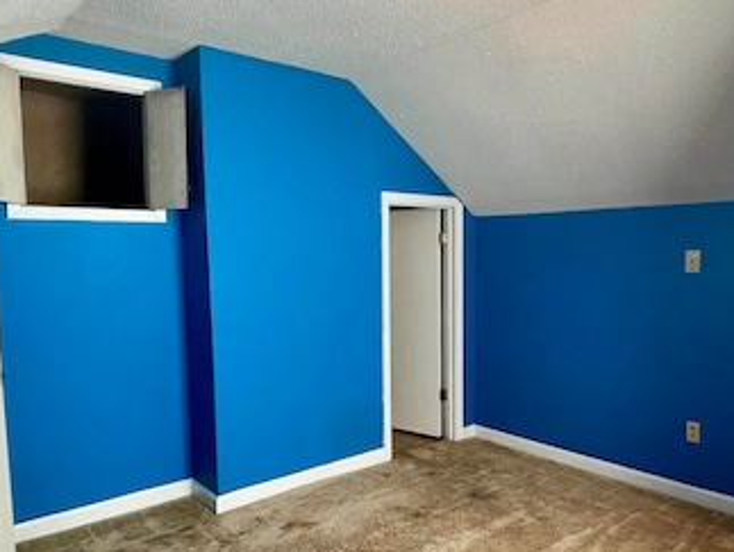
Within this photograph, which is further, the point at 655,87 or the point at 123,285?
the point at 123,285

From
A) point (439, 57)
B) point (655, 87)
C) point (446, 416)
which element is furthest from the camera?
point (446, 416)

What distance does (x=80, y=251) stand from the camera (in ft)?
10.1

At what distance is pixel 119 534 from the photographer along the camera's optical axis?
2.92 meters

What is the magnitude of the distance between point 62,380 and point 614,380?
310cm

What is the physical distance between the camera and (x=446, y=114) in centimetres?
348

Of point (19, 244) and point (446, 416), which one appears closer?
point (19, 244)

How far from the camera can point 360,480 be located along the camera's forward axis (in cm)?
353

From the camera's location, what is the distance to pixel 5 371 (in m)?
2.88

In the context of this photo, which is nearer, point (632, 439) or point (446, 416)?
point (632, 439)

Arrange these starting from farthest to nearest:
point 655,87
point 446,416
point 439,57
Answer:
1. point 446,416
2. point 439,57
3. point 655,87

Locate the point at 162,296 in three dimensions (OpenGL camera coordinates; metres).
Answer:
(-1.10, -0.13, -3.30)

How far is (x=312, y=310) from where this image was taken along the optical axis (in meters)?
3.50

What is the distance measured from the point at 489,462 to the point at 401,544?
130 cm

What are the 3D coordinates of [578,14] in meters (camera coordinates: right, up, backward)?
(0.93, 1.11, -2.46)

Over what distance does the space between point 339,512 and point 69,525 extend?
1.36 meters

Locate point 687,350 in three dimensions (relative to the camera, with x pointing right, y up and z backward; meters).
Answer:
(1.82, -0.43, -3.05)

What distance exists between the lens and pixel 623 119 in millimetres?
2807

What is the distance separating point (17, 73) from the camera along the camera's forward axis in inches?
114

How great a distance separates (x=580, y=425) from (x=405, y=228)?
6.36 feet

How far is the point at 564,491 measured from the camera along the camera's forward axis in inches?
127

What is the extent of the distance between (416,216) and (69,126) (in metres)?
2.30

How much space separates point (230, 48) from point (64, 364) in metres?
1.83
